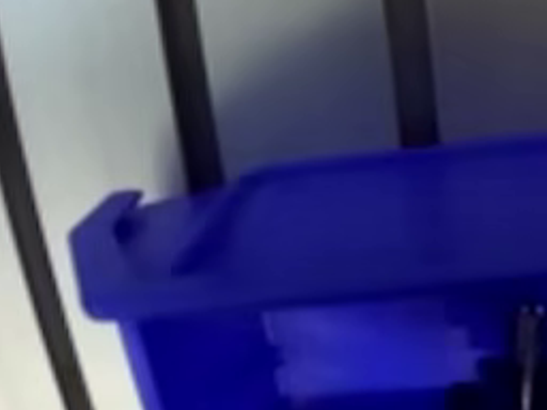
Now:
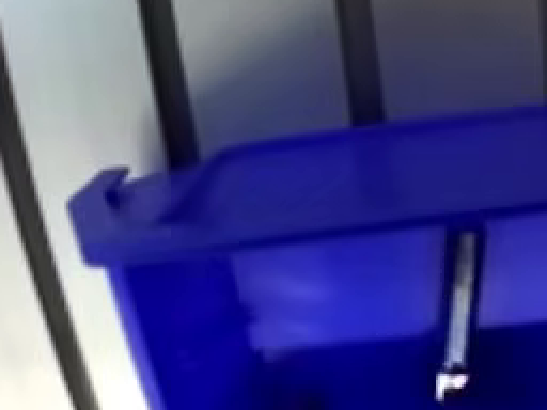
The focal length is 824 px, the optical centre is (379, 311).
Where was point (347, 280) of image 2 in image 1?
[390, 321]
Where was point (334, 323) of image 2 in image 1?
[374, 368]
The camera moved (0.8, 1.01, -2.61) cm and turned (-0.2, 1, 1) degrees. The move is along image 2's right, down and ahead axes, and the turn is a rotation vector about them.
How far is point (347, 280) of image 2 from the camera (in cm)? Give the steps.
Same point in image 1: (390, 321)
Lens distortion: small
With the camera's turn undone = (390, 321) rotated by (0.2, -1, -1) degrees = (376, 318)
Parallax in y = 318 - 280 = 38 px
Pixels from centre = 318 - 311 = 7 px
Depth = (focal length × move down - pixels from centre × move ahead) / parallax = (824 × 1.01 - 7 × (-2.61)) / 38 = (832.24 - (-18.27)) / 38 = 850.51 / 38 = 22.4 cm
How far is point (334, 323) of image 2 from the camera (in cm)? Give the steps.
Same point in image 1: (374, 368)
Lens distortion: small
With the camera's turn undone = (374, 368) rotated by (0.2, -1, -1) degrees = (361, 365)
Parallax in y = 365 - 323 = 42 px
Pixels from centre = 365 - 311 = 54 px
Depth = (focal length × move down - pixels from centre × move ahead) / parallax = (824 × 1.01 - 54 × (-2.61)) / 42 = (832.24 - (-140.94)) / 42 = 973.18 / 42 = 23.2 cm
